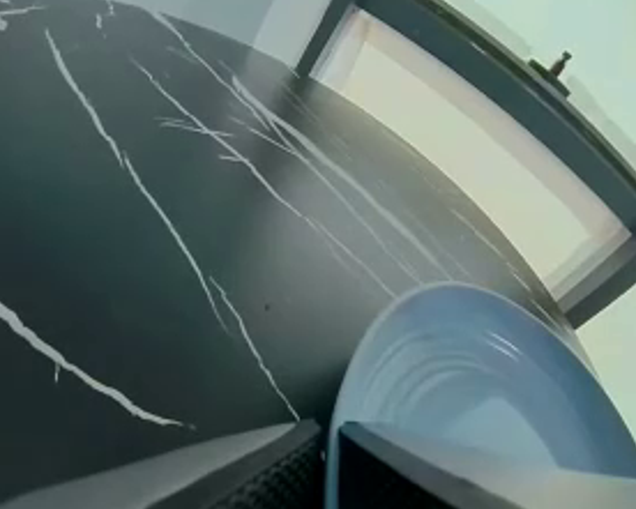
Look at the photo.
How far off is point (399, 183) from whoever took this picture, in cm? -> 35.6 centimeters, roughly.
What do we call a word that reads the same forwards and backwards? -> It is called a palindrome, such as "level".
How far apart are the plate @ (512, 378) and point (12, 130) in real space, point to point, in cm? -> About 31.4 centimeters apart.
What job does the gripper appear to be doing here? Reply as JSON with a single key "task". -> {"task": "gripping or handling a blue dish by its rim"}
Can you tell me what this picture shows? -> A gripper's two dark-padded fingers are at the rim of a shiny blue dish on a dark, white-veined tabletop, with a dark-framed pale panel beyond it.
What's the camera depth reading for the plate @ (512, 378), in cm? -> Roughly 18.7 centimeters from the viewpoint.
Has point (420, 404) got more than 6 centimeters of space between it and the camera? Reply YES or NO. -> YES.
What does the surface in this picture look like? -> It is a dark, smooth surface with white marble-like veins and a curved edge.
